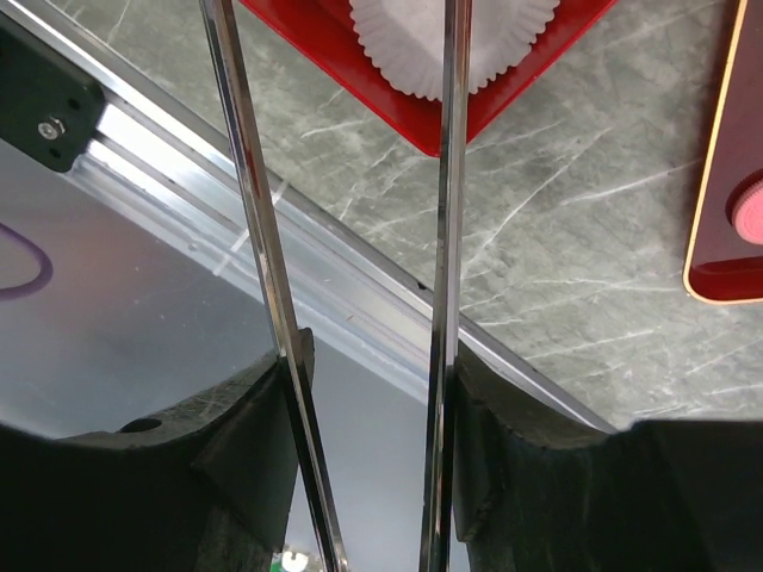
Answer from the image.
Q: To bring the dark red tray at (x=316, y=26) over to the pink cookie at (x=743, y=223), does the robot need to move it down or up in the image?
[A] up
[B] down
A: B
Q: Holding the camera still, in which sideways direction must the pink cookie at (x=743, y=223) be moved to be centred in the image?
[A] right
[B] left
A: B
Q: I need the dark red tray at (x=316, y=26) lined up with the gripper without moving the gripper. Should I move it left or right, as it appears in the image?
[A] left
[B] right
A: B
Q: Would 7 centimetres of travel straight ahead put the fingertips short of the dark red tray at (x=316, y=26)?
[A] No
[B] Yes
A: B
